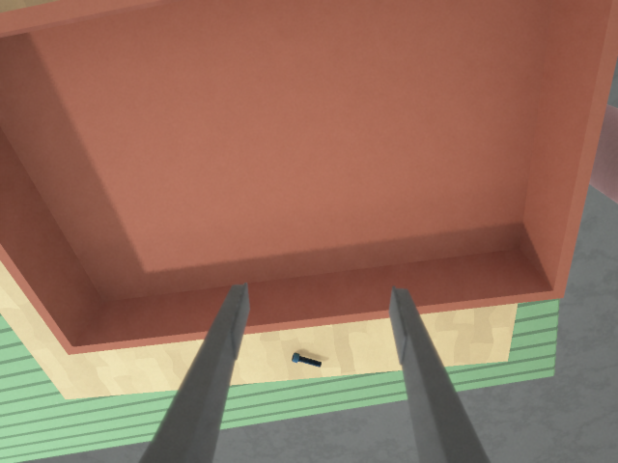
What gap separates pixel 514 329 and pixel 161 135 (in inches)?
11.60

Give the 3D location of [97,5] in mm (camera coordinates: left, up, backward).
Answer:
(84, 90, -154)

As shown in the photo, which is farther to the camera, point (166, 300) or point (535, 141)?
point (166, 300)

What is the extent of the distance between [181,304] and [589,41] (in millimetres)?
272

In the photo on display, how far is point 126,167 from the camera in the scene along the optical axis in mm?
237

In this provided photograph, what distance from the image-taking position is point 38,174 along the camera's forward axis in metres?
0.240

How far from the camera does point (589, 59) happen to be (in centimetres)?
16.9

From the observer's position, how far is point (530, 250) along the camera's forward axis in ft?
0.815

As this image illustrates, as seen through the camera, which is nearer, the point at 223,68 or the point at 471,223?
the point at 223,68

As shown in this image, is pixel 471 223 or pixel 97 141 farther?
pixel 471 223

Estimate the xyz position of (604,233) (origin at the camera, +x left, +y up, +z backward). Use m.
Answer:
(-0.755, -0.006, -0.990)

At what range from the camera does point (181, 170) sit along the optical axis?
9.34 inches

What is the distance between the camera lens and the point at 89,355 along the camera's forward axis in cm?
33.0

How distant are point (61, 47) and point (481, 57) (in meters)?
0.219

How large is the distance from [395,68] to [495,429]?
161.5 centimetres

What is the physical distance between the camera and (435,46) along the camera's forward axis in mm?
200

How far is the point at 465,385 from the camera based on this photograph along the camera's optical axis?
34.5 centimetres

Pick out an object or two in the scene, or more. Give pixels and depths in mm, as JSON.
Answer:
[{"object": "bolt", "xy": [305, 360], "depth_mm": 322}, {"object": "tray", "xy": [293, 158], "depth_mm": 233}]
